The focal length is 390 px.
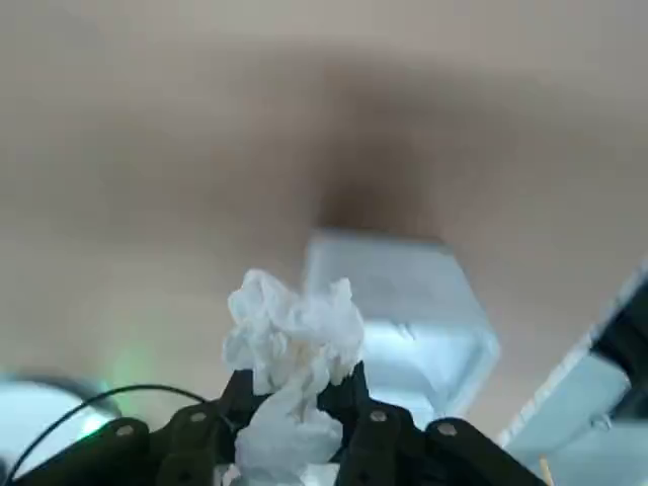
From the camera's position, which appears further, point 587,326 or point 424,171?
point 587,326

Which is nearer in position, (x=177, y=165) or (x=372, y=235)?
(x=177, y=165)

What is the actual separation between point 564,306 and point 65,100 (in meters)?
0.52

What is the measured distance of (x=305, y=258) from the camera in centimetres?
39.1

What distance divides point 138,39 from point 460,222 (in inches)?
11.90

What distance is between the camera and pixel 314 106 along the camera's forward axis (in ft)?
1.00

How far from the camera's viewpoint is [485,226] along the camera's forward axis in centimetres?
37.3

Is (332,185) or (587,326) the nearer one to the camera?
(332,185)

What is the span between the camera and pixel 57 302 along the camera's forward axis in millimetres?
419

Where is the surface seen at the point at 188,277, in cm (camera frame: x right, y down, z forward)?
(-14.3, 3.2, 40.3)

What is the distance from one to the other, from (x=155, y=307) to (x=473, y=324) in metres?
0.33

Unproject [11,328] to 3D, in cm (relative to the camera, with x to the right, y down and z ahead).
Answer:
(-35.7, 9.2, 43.9)

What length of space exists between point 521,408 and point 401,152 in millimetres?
439

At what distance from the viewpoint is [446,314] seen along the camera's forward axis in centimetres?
29.6

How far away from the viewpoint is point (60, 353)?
46.7cm

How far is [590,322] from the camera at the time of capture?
17.85 inches

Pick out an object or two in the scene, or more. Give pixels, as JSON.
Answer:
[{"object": "single tissue", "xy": [294, 339]}]

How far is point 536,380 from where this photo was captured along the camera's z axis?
0.52 meters
